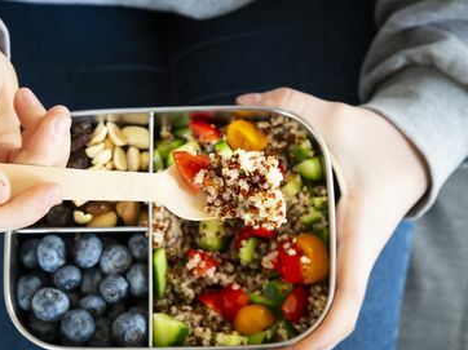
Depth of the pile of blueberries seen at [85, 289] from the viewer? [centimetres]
About 46.6 cm.
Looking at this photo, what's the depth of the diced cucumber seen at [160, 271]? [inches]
It's roughly 18.0 in from the lens.
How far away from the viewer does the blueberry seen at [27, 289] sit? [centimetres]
Its depth is about 45.6 cm.
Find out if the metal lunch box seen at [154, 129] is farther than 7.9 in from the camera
yes
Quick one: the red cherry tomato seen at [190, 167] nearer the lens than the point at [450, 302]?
yes
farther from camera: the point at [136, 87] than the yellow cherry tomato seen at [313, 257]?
yes
